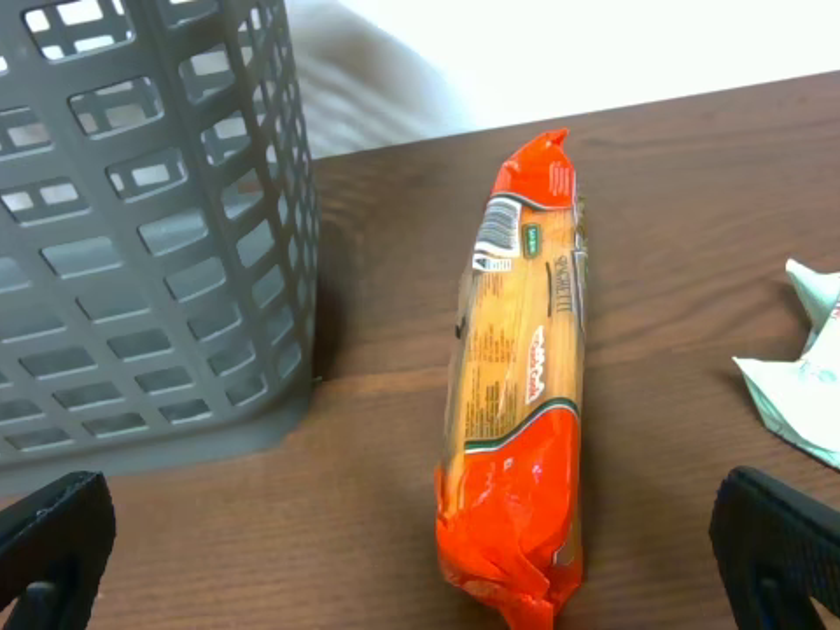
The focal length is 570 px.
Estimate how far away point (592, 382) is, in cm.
30.3
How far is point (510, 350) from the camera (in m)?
0.27
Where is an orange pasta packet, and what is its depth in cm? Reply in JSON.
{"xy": [508, 473], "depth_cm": 20.0}
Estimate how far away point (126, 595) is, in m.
0.25
